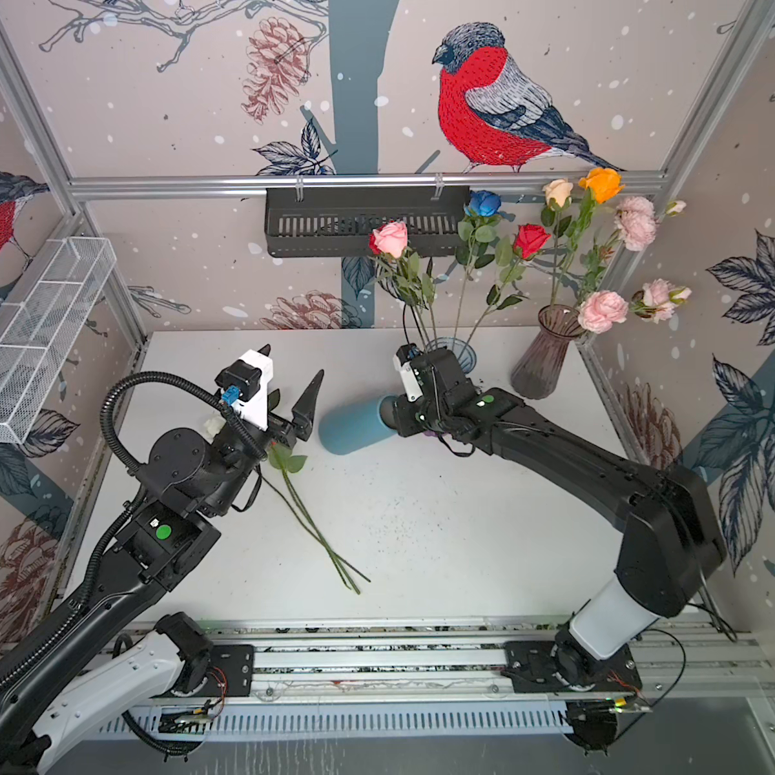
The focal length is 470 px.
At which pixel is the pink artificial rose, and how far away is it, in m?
(402, 274), 0.845 m
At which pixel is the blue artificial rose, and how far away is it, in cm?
(475, 252), 87.1 cm
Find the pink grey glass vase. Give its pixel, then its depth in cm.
(537, 372), 107.1 cm
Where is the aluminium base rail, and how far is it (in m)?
(407, 663), 0.760 m
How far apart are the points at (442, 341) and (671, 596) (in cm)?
56.5
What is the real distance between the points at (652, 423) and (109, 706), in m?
1.097
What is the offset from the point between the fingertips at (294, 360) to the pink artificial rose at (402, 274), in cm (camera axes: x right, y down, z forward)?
17.0, -16.1, 24.3
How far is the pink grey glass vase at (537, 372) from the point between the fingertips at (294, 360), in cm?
69.2
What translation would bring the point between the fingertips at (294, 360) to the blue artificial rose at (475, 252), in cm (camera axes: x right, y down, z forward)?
31.0, -20.8, 26.9
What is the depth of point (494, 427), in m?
0.594
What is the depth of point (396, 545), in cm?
88.2
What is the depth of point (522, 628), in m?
0.806
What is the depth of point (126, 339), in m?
1.267
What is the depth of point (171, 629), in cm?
65.7
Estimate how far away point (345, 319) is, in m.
1.274
